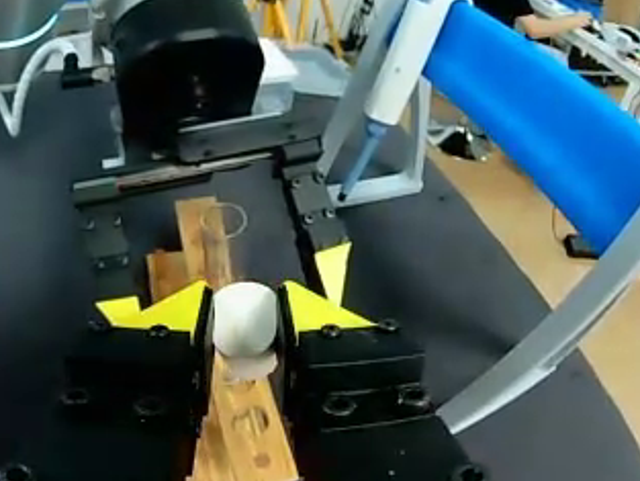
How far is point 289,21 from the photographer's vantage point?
226.6cm

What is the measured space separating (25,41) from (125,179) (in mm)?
175

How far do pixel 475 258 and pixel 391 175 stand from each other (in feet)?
0.523

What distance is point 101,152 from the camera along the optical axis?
0.491 meters

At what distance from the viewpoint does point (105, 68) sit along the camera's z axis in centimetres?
21.1

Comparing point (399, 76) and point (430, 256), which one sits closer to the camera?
point (399, 76)

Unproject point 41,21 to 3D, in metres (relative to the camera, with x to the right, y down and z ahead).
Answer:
(-0.207, -0.155, 0.242)

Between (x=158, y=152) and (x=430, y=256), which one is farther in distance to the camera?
(x=430, y=256)

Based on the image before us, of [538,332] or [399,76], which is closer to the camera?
[538,332]

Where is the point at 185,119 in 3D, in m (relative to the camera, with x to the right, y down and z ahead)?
(-0.065, -0.057, 0.195)

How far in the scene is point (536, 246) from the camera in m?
1.628

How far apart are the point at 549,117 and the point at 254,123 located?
0.178 metres

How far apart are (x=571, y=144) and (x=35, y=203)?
0.511 metres

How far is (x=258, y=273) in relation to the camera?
42.2 centimetres

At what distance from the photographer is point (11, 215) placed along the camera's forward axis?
396mm

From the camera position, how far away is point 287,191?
228 mm

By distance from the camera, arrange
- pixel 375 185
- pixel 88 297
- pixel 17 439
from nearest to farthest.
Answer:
pixel 17 439
pixel 88 297
pixel 375 185

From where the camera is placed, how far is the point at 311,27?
2411 mm

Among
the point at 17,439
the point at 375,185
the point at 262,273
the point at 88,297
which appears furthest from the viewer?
the point at 375,185

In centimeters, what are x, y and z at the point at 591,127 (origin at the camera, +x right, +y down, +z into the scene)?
(15.9, -5.2, 20.8)

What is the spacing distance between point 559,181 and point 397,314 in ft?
0.731

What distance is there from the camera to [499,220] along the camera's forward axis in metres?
1.702

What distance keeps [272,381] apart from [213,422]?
0.063 meters
